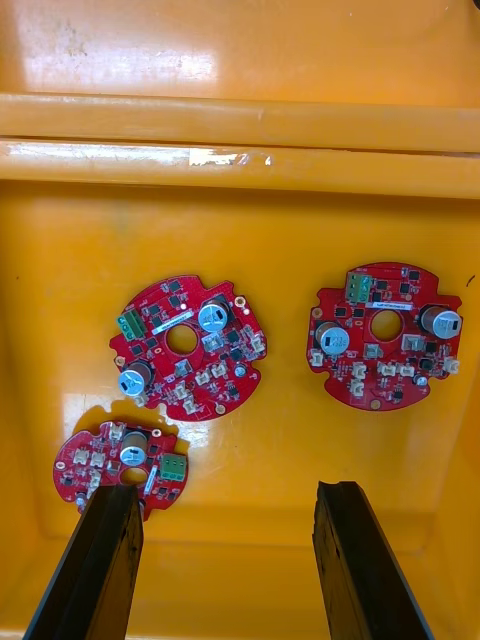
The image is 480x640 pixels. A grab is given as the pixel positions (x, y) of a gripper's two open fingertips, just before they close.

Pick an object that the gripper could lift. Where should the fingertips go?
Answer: [[331, 401], [377, 266]]

